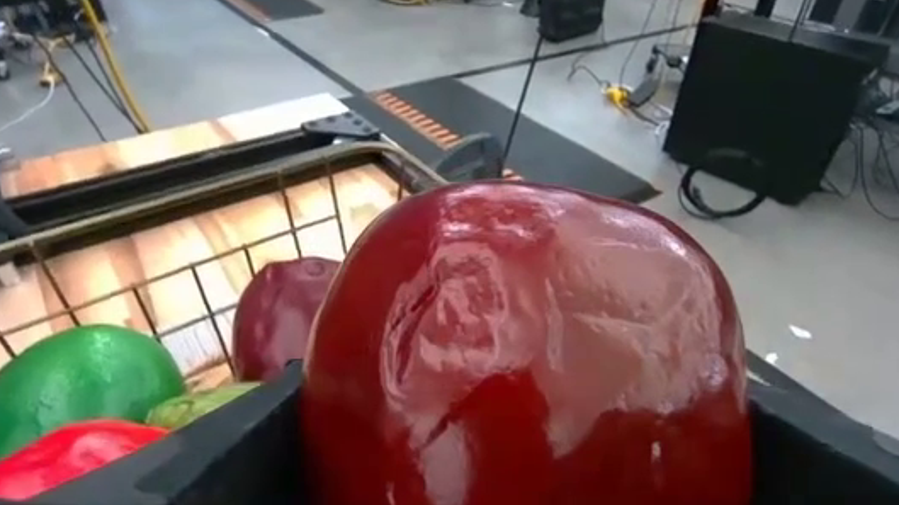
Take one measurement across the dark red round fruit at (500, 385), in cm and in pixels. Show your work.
True size ≈ 6.4 cm
Edges: (303, 385), (745, 385)
Size in pixels = 745 - 303 = 442 px
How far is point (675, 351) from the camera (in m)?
0.073
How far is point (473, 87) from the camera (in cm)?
285.4
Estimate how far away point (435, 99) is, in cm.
271.5
